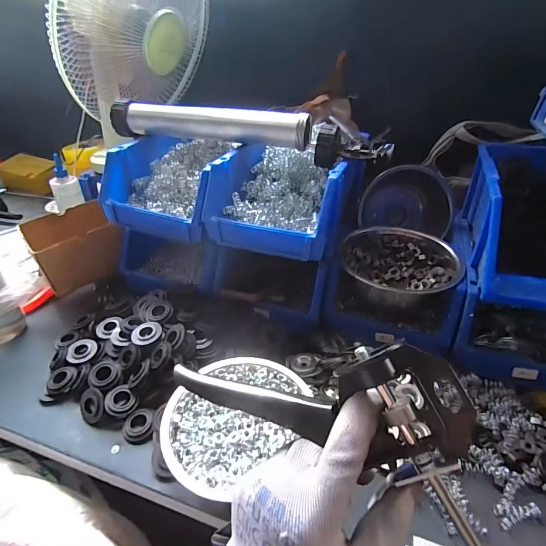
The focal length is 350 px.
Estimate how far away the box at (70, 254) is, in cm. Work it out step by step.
Edge pixels: (37, 264), (120, 228)
True size ≈ 18.7 cm
Apparent size = √((120 − 37)² + (264 − 228)²) = 90 px
Distance = focal length × true size / apparent size = 350 × 18.7 / 90 = 72.7 cm
